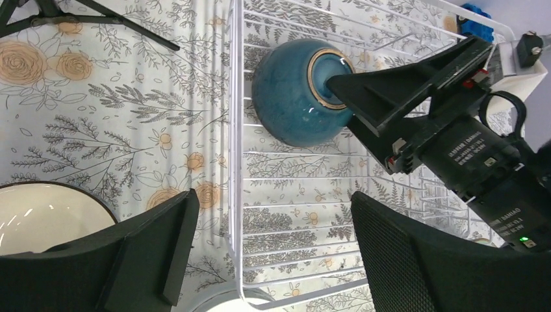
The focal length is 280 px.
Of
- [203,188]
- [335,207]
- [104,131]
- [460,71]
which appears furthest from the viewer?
[335,207]

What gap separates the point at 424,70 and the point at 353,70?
76 mm

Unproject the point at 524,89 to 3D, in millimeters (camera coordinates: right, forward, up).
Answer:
(222, 249, 63)

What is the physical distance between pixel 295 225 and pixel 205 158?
5.47 inches

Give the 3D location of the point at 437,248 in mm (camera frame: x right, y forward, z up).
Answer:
(41, 71, -23)

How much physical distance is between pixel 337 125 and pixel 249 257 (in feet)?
0.588

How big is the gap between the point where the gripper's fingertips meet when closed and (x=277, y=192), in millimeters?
194

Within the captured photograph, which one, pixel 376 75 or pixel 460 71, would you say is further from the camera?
pixel 376 75

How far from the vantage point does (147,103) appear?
0.939 feet

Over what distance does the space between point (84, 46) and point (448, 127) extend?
1.115 ft

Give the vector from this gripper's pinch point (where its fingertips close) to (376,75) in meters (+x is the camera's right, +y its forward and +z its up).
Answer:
(0.089, 0.094, 0.091)

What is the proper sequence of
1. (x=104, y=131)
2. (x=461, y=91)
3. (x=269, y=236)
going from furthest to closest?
(x=269, y=236), (x=104, y=131), (x=461, y=91)

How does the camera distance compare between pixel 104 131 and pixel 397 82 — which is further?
pixel 104 131

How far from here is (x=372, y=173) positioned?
41.1cm

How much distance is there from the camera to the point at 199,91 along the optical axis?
0.310m

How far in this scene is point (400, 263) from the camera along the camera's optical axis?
0.089 m

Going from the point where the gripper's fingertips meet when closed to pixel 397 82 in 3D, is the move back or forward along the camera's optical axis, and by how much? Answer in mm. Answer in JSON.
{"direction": "forward", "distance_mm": 84}

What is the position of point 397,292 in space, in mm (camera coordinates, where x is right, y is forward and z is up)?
(40, 91, -44)

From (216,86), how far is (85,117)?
0.133 m

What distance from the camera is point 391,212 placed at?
0.108 meters

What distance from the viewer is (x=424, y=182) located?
1.500 feet

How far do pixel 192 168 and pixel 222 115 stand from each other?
0.227 feet

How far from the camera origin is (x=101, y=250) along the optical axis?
6.9cm

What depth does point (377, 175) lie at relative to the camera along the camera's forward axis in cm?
41.5

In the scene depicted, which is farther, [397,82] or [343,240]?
[343,240]

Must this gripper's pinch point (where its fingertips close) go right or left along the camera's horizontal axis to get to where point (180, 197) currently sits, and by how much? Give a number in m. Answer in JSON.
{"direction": "left", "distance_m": 0.042}

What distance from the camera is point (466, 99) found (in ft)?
0.738
